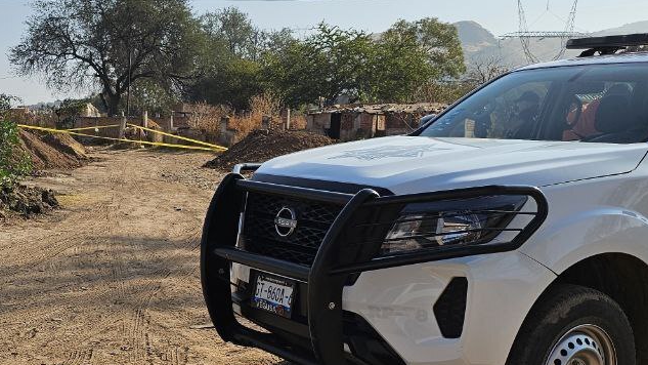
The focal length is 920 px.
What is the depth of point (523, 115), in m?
5.41
